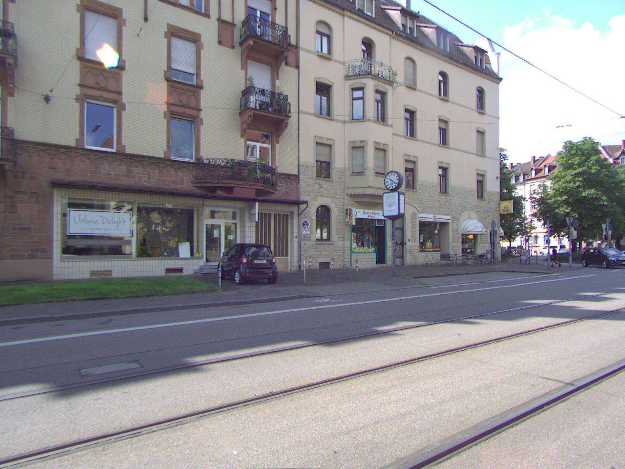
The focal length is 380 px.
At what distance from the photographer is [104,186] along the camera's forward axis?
1492 centimetres

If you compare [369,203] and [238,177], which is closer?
[238,177]

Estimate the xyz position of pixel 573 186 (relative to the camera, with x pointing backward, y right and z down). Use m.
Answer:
(-43.88, 28.52, -5.02)

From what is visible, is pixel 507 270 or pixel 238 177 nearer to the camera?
pixel 238 177

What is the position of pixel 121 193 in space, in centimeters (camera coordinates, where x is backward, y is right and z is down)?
(-1576, -805, -167)

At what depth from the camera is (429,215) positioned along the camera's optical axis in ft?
92.7

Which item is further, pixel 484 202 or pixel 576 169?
pixel 576 169

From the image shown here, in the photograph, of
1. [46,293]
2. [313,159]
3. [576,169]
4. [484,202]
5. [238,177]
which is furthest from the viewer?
[576,169]

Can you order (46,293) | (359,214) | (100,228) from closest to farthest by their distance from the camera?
(46,293) → (100,228) → (359,214)

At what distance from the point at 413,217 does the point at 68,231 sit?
20.9 metres

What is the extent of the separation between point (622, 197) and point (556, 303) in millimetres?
47678

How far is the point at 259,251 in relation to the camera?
14870 millimetres

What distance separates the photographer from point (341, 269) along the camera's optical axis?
20.9 m

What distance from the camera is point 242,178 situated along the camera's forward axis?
19170 millimetres

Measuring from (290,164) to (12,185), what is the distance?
40.9 ft

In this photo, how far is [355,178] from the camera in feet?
75.7

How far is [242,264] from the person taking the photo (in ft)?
47.2

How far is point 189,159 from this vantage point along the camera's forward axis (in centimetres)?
1754

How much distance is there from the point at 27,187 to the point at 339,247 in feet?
50.8

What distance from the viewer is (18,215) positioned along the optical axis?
44.7ft

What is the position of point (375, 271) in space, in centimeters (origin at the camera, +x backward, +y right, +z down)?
(-1999, 322, 184)

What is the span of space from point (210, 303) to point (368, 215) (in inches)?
605

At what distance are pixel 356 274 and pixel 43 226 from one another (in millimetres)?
13449
